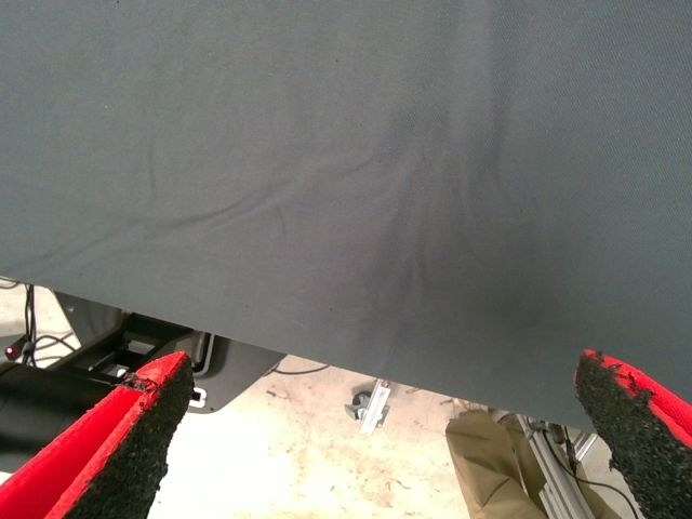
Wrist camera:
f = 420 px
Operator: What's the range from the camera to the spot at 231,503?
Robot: Depth: 153.5 cm.
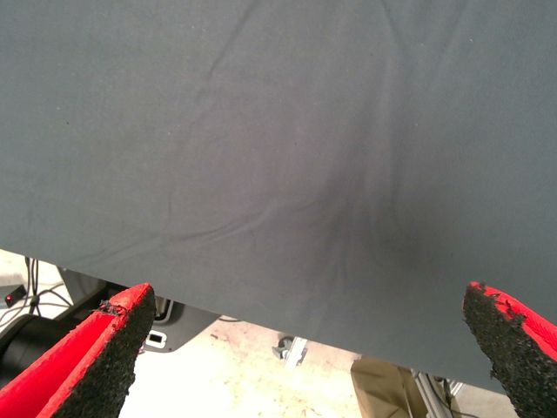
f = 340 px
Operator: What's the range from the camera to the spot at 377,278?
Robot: Depth: 32.7 cm.
